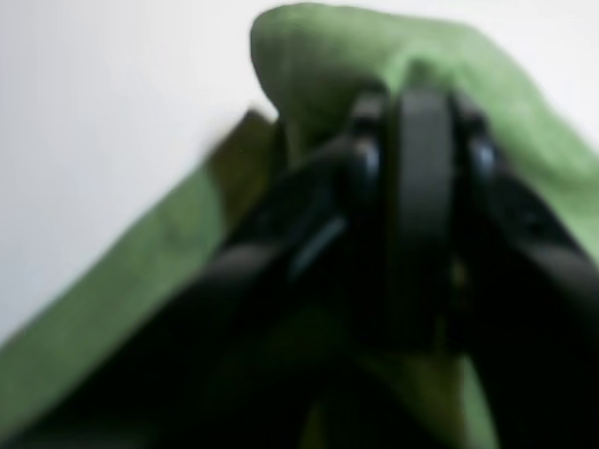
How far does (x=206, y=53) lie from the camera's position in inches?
8.24

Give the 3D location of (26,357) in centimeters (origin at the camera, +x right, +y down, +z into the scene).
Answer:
(-6.6, 3.2, 17.0)

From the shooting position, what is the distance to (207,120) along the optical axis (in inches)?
7.85

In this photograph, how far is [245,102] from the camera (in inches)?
7.95

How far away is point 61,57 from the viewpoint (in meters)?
0.21

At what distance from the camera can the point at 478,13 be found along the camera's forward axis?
0.22 m

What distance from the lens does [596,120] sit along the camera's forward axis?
0.659 feet

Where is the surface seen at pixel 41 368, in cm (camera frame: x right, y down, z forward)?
(-6.1, 3.4, 16.8)

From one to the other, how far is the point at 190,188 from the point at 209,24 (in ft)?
0.20

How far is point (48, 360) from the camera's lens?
169 millimetres

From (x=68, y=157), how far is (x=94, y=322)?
52mm

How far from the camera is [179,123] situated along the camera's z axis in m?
0.20

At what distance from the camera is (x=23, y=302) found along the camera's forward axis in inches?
6.95

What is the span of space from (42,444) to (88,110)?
6.26 inches

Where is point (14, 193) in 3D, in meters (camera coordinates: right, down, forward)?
(-0.078, -0.010, 0.189)
